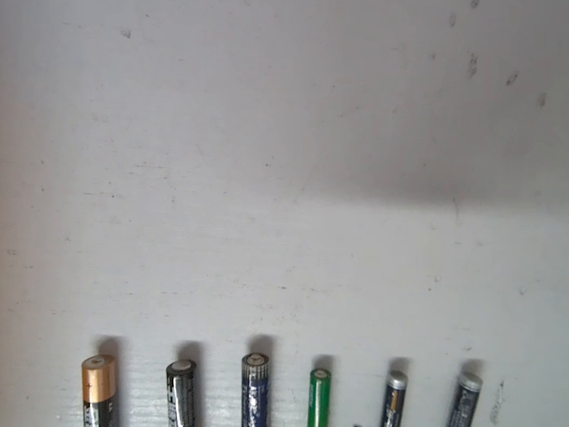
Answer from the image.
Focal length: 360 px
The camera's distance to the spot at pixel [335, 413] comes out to 6.8 in.
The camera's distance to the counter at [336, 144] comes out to 6.5 in.
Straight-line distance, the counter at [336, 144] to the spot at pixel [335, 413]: 4.8 in.
